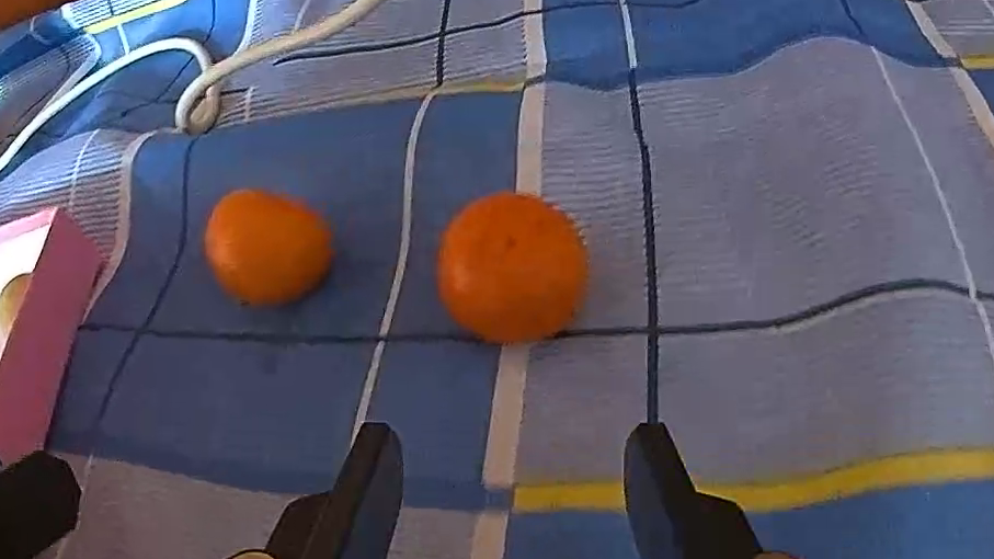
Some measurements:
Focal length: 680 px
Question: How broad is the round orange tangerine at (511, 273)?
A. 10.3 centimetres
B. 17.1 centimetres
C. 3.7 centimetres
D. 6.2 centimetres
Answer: C

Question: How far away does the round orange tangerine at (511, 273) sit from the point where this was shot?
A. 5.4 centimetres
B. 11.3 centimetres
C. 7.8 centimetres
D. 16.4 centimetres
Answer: D

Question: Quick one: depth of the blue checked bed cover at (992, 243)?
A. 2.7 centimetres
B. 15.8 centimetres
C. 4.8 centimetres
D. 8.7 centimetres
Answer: B

